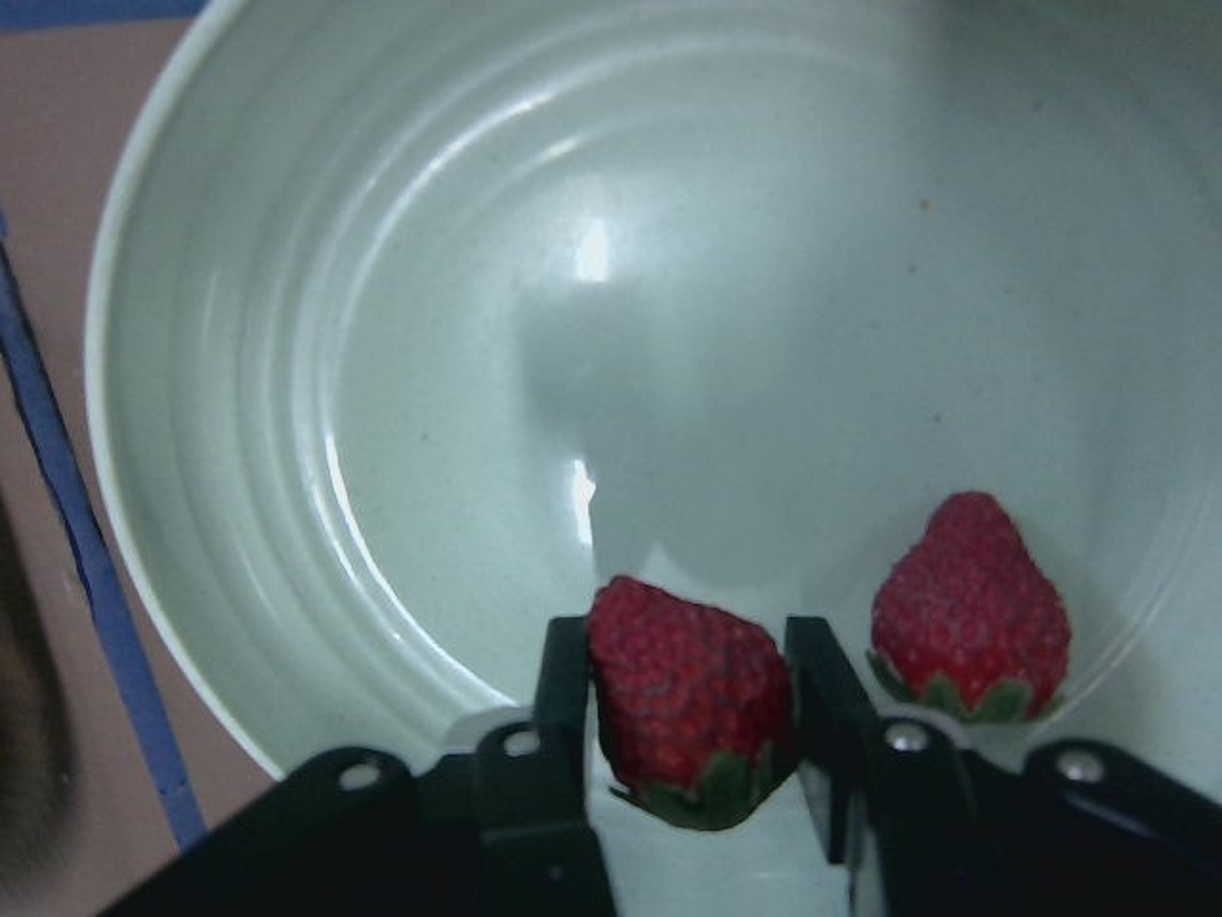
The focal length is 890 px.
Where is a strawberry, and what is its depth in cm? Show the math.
Pixel: (692, 694)
Edges: (687, 601), (699, 829)
Span in the image = √((699 - 687)² + (829 - 601)²) = 228 px
Real span ≈ 3.3 cm
Distance from the camera = focal length · real span / span in the image = 890 · 3.3 / 228 = 12.9 cm
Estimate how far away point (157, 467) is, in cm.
15.0
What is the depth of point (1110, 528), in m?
0.15
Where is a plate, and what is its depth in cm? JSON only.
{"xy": [707, 363], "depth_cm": 14.6}
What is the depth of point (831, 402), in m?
0.15
